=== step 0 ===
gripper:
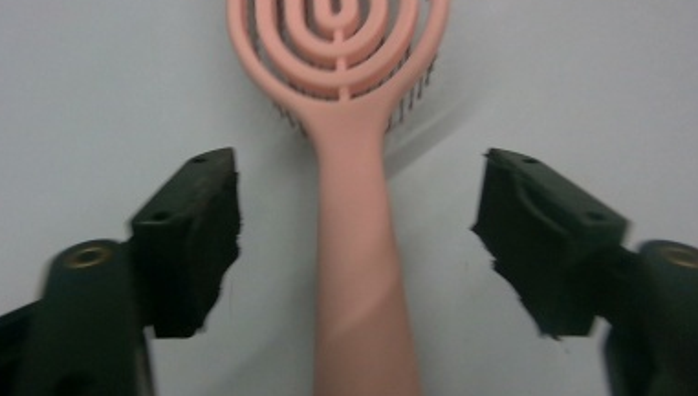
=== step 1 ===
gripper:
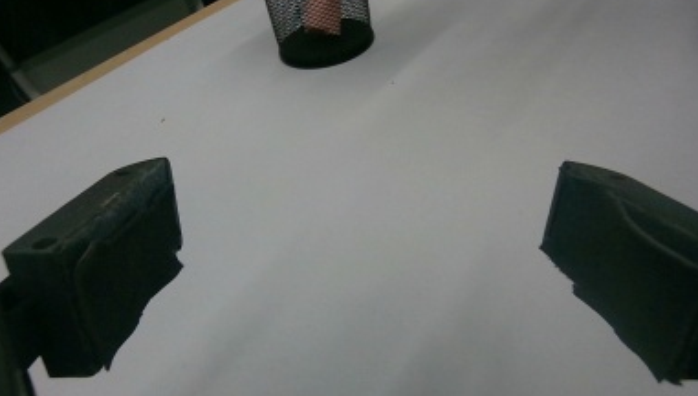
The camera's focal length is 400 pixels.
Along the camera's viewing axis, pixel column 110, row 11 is 151.8 cm out.
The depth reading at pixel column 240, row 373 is 15.2 cm.
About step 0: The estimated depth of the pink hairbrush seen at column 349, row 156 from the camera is 12.3 cm.
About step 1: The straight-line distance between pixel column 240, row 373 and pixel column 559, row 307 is 12.4 cm.
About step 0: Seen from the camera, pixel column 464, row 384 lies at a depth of 12.7 cm.
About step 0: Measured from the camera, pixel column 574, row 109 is 15.7 cm away.
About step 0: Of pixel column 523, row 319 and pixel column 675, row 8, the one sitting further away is pixel column 675, row 8.
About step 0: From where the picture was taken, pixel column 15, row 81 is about 16.6 cm away.
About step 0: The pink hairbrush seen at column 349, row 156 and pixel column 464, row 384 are 8.0 cm apart.
